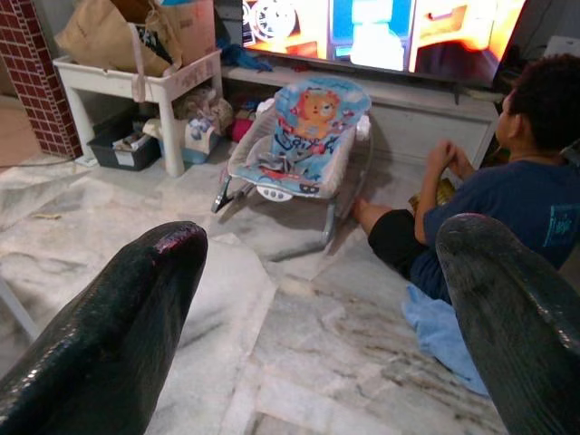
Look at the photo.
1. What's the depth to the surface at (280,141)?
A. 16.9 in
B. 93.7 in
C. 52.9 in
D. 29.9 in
C
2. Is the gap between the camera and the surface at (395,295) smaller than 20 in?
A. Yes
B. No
B
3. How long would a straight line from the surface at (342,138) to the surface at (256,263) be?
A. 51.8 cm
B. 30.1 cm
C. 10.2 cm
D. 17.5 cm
A
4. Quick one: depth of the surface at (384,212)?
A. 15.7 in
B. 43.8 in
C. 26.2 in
B
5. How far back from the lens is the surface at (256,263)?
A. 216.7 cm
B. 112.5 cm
B
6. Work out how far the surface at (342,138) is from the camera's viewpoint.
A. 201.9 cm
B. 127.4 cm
B
